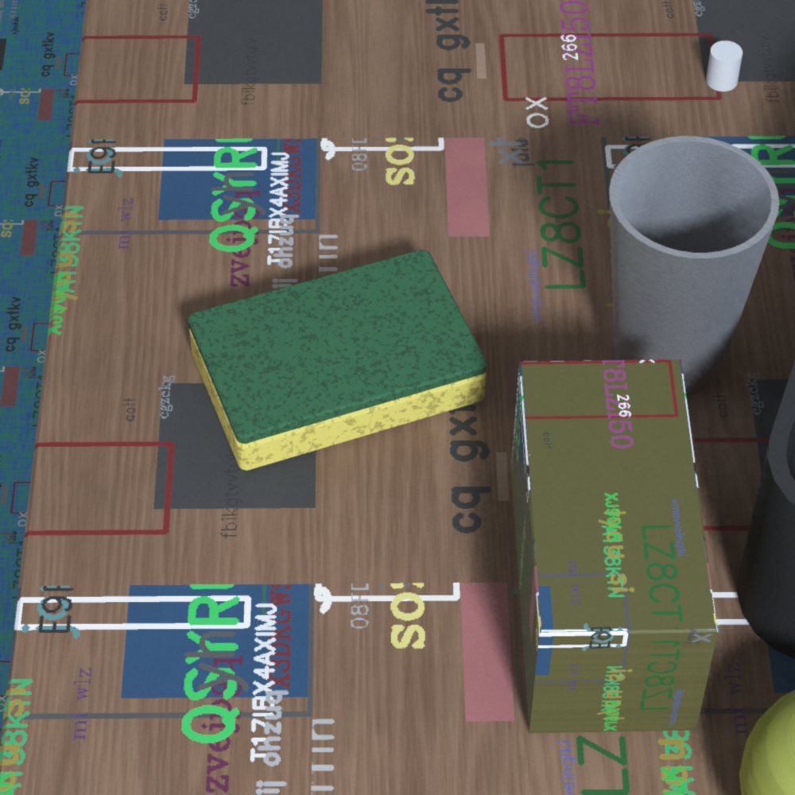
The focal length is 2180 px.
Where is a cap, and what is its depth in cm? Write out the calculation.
Location: (724, 66)
Endpoints: (719, 91), (728, 41)
Size in pixels = sqrt((728 - 719)^2 + (91 - 41)^2) = 51 px
True size ≈ 2.3 cm
Depth = focal length * true size / size in pixels = 2180 * 2.3 / 51 = 98.3 cm
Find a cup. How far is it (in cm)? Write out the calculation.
Location: (693, 217)
Endpoints: (611, 235), (751, 285)
Size in pixels = sqrt((751 - 611)^2 + (285 - 235)^2) = 149 px
True size ≈ 6.1 cm
Depth = focal length * true size / size in pixels = 2180 * 6.1 / 149 = 89.2 cm
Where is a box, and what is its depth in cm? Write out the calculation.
Location: (610, 548)
Endpoints: (601, 360), (626, 730)
Size in pixels = sqrt((626 - 601)^2 + (730 - 360)^2) = 371 px
True size ≈ 14.2 cm
Depth = focal length * true size / size in pixels = 2180 * 14.2 / 371 = 83.4 cm
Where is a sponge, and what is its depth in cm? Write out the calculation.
Location: (336, 358)
Endpoints: (209, 394), (464, 319)
Size in pixels = sqrt((464 - 209)^2 + (394 - 319)^2) = 266 px
True size ≈ 11.2 cm
Depth = focal length * true size / size in pixels = 2180 * 11.2 / 266 = 91.8 cm
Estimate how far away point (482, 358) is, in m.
0.90
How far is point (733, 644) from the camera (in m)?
0.85
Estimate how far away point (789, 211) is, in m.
0.99
